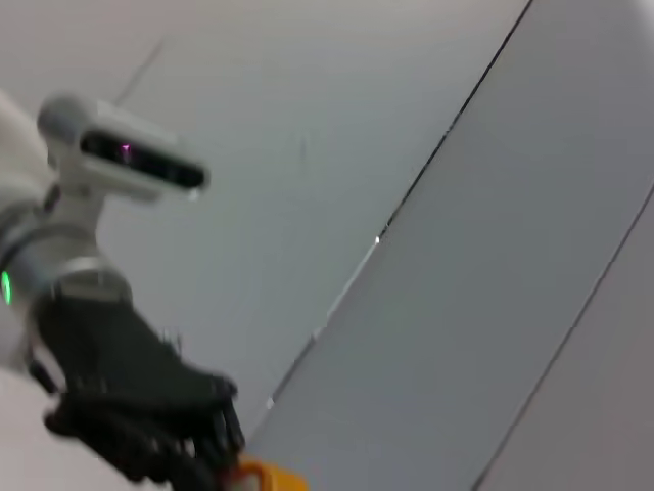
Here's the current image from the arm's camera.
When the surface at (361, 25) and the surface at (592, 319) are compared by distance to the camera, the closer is the surface at (592, 319).
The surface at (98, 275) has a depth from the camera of 35.2 cm.
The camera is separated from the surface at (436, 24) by 97.4 cm.
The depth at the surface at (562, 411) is 66.1 cm.
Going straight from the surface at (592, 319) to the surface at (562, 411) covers 10.8 cm.
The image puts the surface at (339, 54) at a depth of 91.7 cm.
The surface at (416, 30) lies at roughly 96.5 cm from the camera.
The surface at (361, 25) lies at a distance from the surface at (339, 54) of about 5.6 cm.
